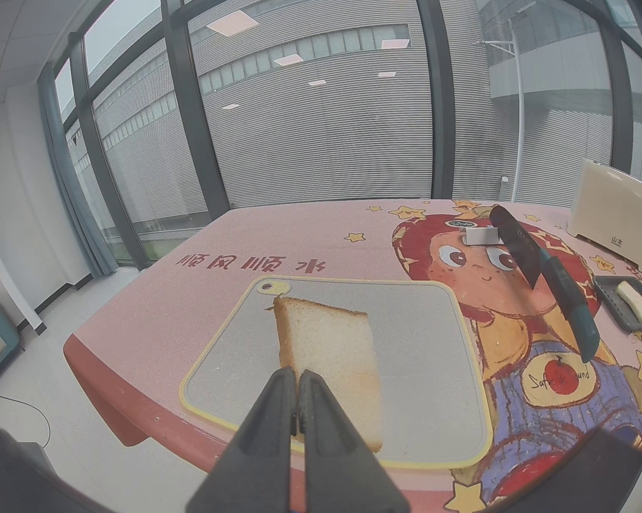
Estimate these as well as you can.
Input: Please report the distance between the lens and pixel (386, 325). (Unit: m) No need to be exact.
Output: 0.21
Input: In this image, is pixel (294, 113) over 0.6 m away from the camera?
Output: yes
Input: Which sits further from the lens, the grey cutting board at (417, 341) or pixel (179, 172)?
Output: pixel (179, 172)
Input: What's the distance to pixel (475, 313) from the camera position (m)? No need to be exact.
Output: 0.21
